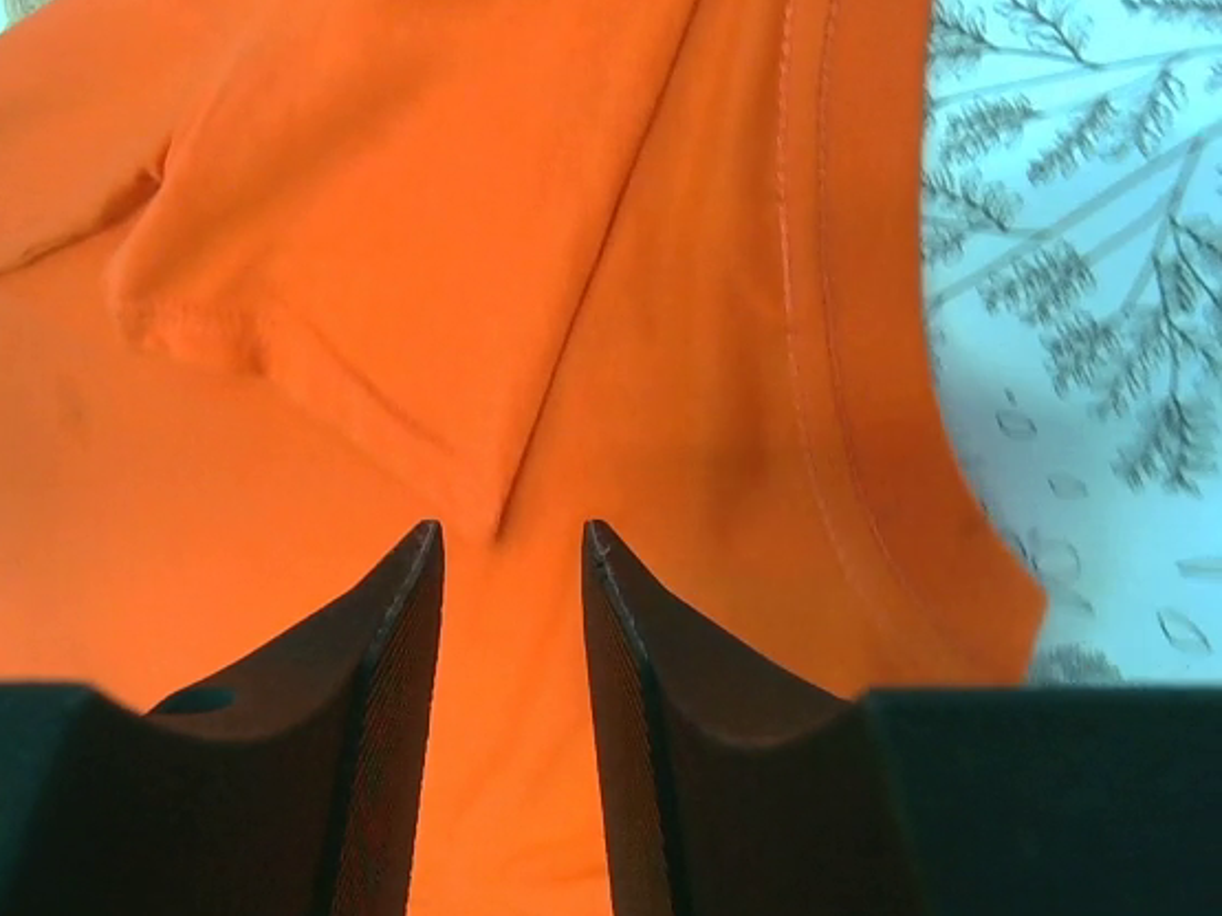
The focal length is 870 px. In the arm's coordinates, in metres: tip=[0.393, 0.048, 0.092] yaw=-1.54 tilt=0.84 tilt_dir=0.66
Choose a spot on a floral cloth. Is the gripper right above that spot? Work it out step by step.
Floral cloth: pixel (1073, 155)
Where the gripper would land: (680, 449)
Offset right in the picture ≈ 0.074 m
Offset up in the picture ≈ 0.066 m
Picture right, in the arm's axes = (cos(yaw), sin(yaw)) = (cos(-1.54), sin(-1.54)) = (0.031, -1.000)
Picture up, in the arm's axes = (-sin(yaw), cos(yaw)) = (1.000, 0.031)
Move = offset right * picture right + offset up * picture up = 0.074 * (0.031, -1.000) + 0.066 * (1.000, 0.031) = (0.068, -0.072) m
Goal = tip + move = (0.393, 0.048) + (0.068, -0.072) = (0.461, -0.024) m
Length of the move = sqrt(0.068^2 + (-0.072)^2) = 0.099 m
Lined up (within 0.02 m)? 0.099 >= 0.02, so no
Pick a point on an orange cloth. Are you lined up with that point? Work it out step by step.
Orange cloth: pixel (377, 210)
Where the gripper would land: (680, 449)
Offset right in the picture ≈ -0.090 m
Offset up in the picture ≈ 0.057 m
Picture right, in the arm's axes = (cos(yaw), sin(yaw)) = (cos(-1.54), sin(-1.54)) = (0.031, -1.000)
Picture up, in the arm's axes = (-sin(yaw), cos(yaw)) = (1.000, 0.031)
Move = offset right * picture right + offset up * picture up = -0.090 * (0.031, -1.000) + 0.057 * (1.000, 0.031) = (0.054, 0.092) m
Goal = tip + move = (0.393, 0.048) + (0.054, 0.092) = (0.447, 0.140) m
Length of the move = sqrt(0.054^2 + 0.092^2) = 0.107 m
Lined up (within 0.02 m)? 0.107 >= 0.02, so no
